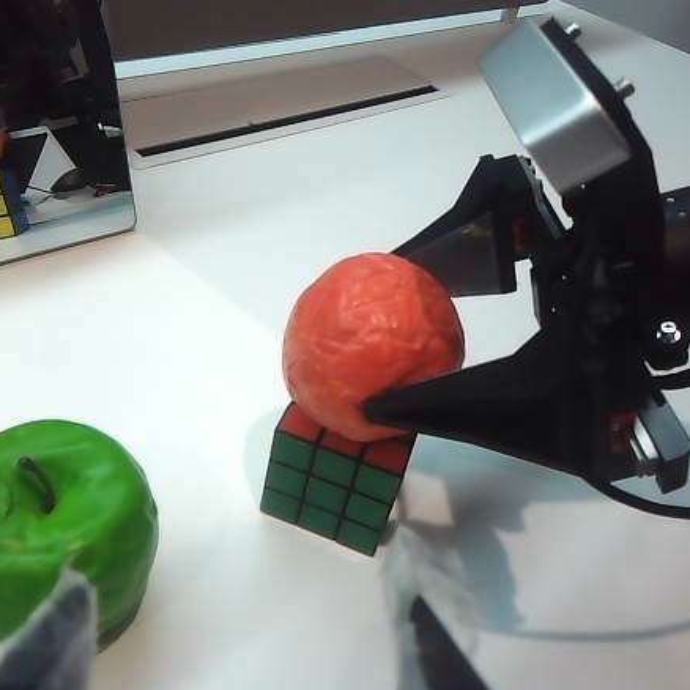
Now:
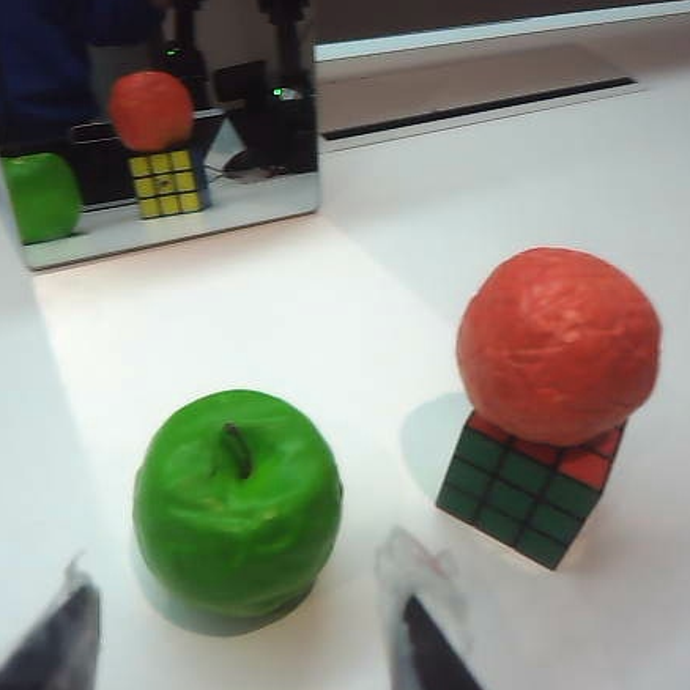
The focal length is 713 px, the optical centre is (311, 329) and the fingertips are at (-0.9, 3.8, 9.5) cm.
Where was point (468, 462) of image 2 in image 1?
[283, 463]
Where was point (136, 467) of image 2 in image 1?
out of view
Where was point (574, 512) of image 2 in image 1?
[382, 499]
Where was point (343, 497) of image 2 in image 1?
[158, 516]
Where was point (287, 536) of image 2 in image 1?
[94, 565]
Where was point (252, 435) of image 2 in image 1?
[54, 466]
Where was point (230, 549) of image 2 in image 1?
[32, 587]
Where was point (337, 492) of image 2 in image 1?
[150, 512]
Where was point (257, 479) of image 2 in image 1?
[61, 511]
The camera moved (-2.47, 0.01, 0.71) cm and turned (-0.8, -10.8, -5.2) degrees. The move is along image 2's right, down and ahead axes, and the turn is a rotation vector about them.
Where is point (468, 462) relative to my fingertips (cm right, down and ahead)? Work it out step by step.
Match in image 1: (283, 463)
Lens distortion: small
Corrected for the turn = (283, 463) rotated by (0.8, 10.8, 5.2) degrees = (406, 457)
Parallax in x = 406 - 468 = -62 px
Pixels from centre = 406 - 311 = 95 px
Depth = (focal length · move right - pixels from centre · move ahead) / parallax = (713 · (-2.47) - 95 · 0.71) / (-62) = (-1761.11 - 67.45) / (-62) = -1828.56 / (-62) = 29.5 cm
Right of the camera = (x - centre x) · depth / focal length = (468 - 311) · 29.5 / 713 = 6.5 cm
Down from the camera = (y - centre y) · depth / focal length = (462 - 329) · 29.5 / 713 = 5.5 cm
From the fingertips = (right, down, depth) - fingertips = (6.5, 5.5, 29.5) - (-0.9, 3.8, 9.5) = (7.4, 1.7, 20.0) cm
Would closing now pinch that exact spot? no
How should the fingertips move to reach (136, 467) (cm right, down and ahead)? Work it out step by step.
Match in image 1: out of view, so can't triangulate
Estimated depth ≈ 33.0 cm
Right of the camera = (x - centre x) · depth / focal length = (136 - 311) · 33.0 / 713 = -8.1 cm
Down from the camera = (y - centre y) · depth / focal length = (467 - 329) · 33.0 / 713 = 6.4 cm
From the fingertips = (right, down, depth) - fingertips = (-8.1, 6.4, 33.0) - (-0.9, 3.8, 9.5) = (-7.2, 2.6, 23.5) cm
Would closing now pinch that exact spot? no
